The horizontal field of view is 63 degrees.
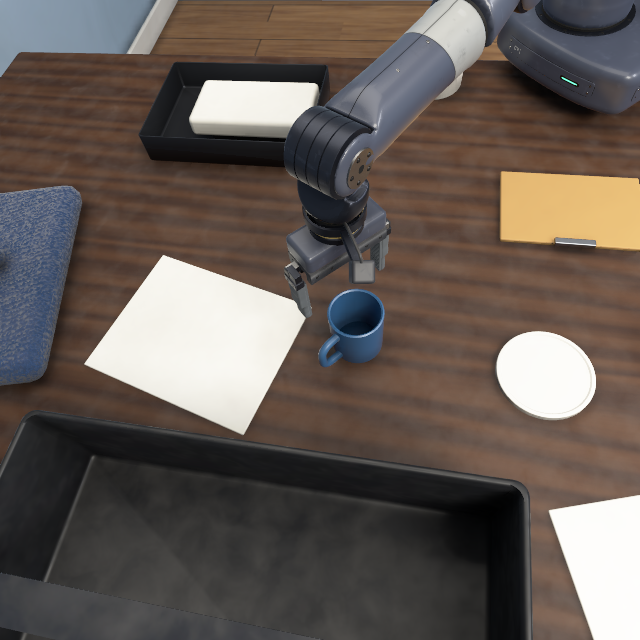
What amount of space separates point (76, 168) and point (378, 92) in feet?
2.468

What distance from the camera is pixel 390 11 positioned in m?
2.458

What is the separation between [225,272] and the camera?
85.3 centimetres

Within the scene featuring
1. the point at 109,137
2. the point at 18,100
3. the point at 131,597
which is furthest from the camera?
the point at 18,100

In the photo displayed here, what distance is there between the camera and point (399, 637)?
57.1 centimetres

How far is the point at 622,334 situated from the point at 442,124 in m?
0.499

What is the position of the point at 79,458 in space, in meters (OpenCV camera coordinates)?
(-0.314, 0.181, 0.681)

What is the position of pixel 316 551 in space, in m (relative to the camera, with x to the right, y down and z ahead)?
(-0.004, 0.276, 0.622)

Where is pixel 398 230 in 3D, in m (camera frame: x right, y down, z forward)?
(0.130, -0.148, 0.863)

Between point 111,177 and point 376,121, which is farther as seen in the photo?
point 111,177

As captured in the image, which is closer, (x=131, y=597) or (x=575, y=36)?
(x=131, y=597)

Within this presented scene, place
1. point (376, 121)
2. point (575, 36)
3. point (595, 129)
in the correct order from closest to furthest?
point (376, 121)
point (575, 36)
point (595, 129)

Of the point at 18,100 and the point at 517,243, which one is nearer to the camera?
the point at 517,243

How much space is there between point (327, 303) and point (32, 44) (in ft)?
5.497

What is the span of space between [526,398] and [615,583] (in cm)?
22.6

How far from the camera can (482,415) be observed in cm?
69.4

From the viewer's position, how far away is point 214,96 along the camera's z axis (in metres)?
0.990

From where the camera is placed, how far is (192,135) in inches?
40.33

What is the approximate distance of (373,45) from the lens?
2.338 meters

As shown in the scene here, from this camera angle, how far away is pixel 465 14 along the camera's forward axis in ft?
1.752

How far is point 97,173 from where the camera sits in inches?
39.43

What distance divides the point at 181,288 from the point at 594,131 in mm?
775

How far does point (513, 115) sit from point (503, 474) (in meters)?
0.670
